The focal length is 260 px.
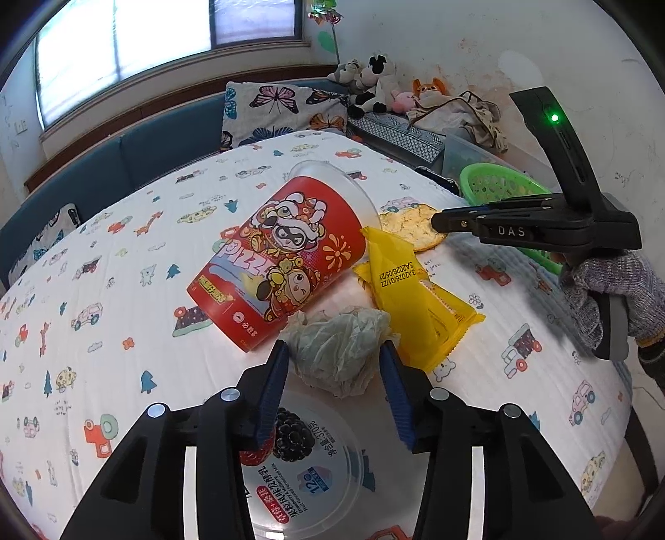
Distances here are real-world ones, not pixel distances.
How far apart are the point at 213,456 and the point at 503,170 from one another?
1.789 ft

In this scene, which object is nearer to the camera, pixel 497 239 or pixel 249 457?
pixel 249 457

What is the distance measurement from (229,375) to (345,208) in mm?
132

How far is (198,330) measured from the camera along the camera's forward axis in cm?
17.3

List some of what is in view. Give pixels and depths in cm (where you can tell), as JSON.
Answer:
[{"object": "yellow wrapper", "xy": [410, 290], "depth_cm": 13.1}, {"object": "crumpled tissue wad", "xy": [339, 351], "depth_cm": 11.5}, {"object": "red cup", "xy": [278, 259], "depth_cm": 13.8}, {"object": "clear yogurt lid", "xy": [303, 469]}]

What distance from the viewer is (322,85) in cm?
102.5

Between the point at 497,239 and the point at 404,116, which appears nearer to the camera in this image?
the point at 497,239

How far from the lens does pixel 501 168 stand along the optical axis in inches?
14.63

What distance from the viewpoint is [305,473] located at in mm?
102

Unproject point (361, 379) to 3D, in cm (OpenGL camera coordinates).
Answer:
(1.5, -4.8, -12.0)

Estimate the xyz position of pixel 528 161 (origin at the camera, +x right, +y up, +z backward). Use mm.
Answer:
(760, 469, -688)

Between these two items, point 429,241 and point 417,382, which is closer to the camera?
point 417,382

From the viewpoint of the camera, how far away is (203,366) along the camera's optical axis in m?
0.155

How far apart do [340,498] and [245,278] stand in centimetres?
12.6

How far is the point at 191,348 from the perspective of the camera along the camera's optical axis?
0.163m

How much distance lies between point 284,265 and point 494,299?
180mm

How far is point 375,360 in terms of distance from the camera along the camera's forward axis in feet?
0.382

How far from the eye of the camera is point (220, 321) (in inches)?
4.95
